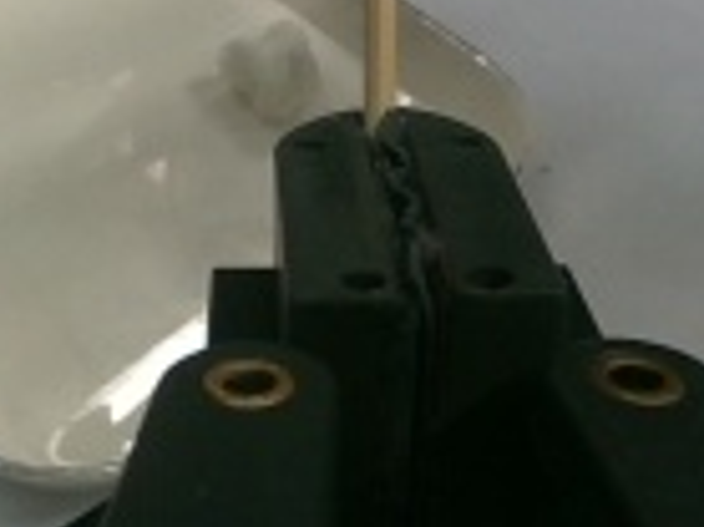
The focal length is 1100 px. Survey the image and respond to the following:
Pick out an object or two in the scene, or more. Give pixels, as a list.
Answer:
- skewer (377, 43)

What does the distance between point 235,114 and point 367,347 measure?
7.29 inches

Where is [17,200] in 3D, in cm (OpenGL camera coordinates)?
(-7.1, 1.4, -23.0)

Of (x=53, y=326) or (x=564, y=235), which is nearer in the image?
(x=53, y=326)

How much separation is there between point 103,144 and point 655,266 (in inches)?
5.02

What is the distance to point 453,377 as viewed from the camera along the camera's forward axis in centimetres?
7.9

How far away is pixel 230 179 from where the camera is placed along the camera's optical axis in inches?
9.62

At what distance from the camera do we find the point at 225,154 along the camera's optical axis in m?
0.248

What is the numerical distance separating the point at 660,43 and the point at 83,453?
19.6 cm

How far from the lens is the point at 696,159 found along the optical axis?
27.9 centimetres

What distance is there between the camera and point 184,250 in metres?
0.230

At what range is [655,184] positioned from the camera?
10.67 inches

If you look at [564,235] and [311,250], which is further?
[564,235]

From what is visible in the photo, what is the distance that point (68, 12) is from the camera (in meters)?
0.269

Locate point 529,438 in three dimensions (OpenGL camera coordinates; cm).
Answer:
(1.2, -1.2, -7.9)

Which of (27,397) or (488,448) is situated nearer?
(488,448)

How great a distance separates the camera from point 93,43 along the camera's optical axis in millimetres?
264
